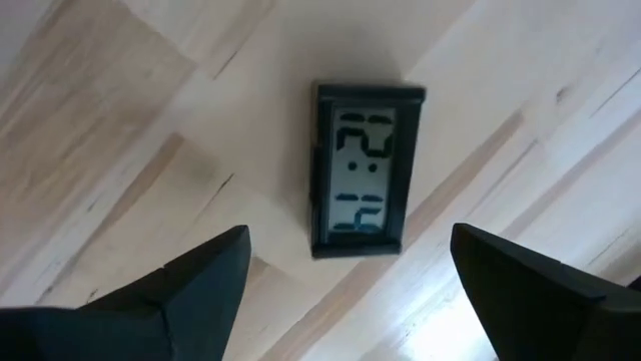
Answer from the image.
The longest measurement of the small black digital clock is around 6 cm.
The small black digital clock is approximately 3 cm in width.
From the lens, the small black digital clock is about 11 cm away.
